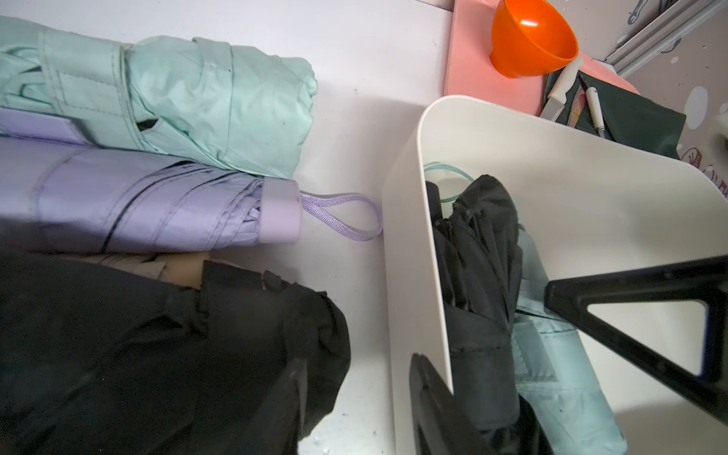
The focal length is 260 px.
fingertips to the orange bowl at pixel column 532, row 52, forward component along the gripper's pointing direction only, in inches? 11.0 in
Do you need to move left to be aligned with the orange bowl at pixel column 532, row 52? no
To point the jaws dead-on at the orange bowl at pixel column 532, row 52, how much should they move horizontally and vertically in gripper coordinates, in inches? 7.8 in to the right, then 4.7 in up
